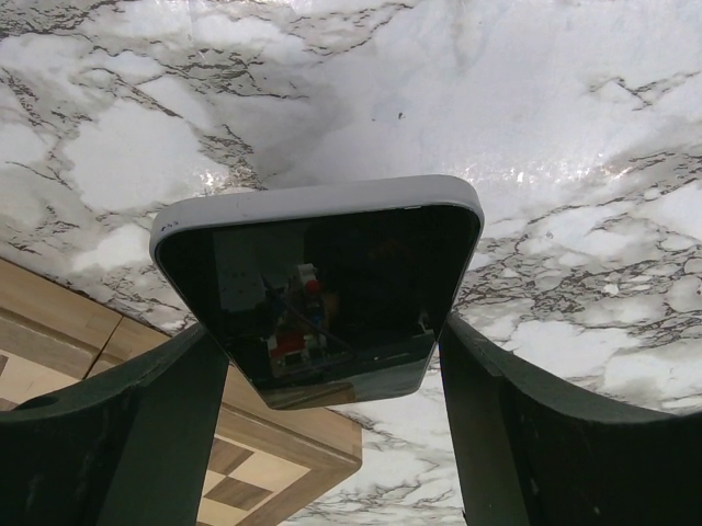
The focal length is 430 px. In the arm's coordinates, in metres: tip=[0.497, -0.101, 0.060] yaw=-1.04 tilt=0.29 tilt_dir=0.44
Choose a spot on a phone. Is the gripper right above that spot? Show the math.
Phone: pixel (323, 287)
Where the gripper would land: (335, 322)
Gap right in the image ≈ -0.002 m
Gap up in the image ≈ 0.032 m
Image right, in the arm's axes = (cos(yaw), sin(yaw)) = (cos(-1.04), sin(-1.04)) = (0.506, -0.862)
Image up, in the arm's axes = (-sin(yaw), cos(yaw)) = (0.862, 0.506)
Move = gap right · image right + gap up · image up = -0.002 · (0.506, -0.862) + 0.032 · (0.862, 0.506) = (0.027, 0.018) m
Goal = tip + move = (0.497, -0.101) + (0.027, 0.018) = (0.524, -0.083) m
Length of the move = √(0.027² + 0.018²) = 0.032 m
Lined up (within 0.02 m)? 0.032 ≥ 0.02, so no
